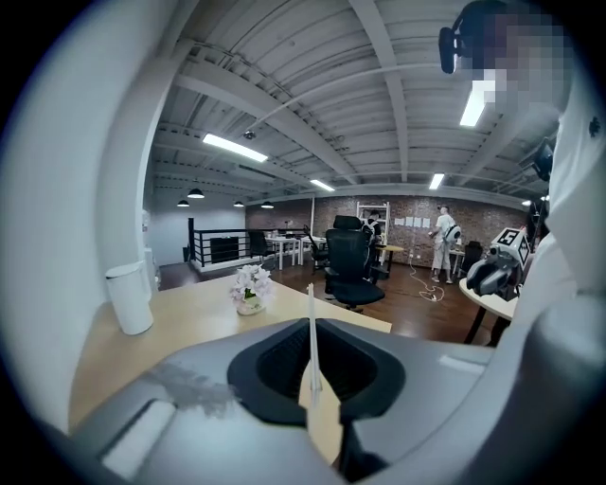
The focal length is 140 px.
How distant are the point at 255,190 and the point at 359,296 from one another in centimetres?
539.9

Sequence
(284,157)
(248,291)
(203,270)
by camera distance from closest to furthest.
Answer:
(248,291) → (203,270) → (284,157)

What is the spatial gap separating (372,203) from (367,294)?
12.466ft

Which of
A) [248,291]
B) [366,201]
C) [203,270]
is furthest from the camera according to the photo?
[366,201]

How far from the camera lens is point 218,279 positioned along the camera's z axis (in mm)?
834

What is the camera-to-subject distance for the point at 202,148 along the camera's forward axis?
7.663 feet

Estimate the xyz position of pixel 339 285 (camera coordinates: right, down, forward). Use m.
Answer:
(0.341, 0.418, 1.413)

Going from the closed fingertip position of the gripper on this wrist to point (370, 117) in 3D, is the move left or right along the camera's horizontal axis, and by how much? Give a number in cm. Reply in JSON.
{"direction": "right", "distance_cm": 97.7}

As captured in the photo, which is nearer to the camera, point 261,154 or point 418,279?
point 261,154

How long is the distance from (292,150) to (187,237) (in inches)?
178.81

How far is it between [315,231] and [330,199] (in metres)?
1.326

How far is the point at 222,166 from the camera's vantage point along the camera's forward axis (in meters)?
3.632

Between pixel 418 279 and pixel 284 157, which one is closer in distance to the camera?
pixel 418 279

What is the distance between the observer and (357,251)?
1.522m

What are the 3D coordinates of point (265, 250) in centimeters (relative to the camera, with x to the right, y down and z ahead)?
(-88.7, 12.8, 306.4)

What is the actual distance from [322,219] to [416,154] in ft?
11.587

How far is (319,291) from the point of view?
234.7cm

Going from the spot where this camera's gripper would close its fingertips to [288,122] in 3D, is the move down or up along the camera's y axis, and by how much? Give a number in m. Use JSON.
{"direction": "up", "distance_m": 1.852}

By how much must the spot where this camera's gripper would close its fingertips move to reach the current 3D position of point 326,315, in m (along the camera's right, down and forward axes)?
(0.077, 0.248, 0.457)

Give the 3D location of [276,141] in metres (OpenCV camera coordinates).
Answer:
(-0.612, -2.173, 2.600)

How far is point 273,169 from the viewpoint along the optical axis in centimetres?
364.9

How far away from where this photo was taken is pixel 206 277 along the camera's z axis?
260.1 cm

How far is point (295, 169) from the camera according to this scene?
402.5 centimetres

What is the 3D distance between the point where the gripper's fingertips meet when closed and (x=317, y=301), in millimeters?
621

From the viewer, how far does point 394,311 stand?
1761mm

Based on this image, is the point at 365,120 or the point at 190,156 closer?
the point at 365,120

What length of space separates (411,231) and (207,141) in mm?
5119
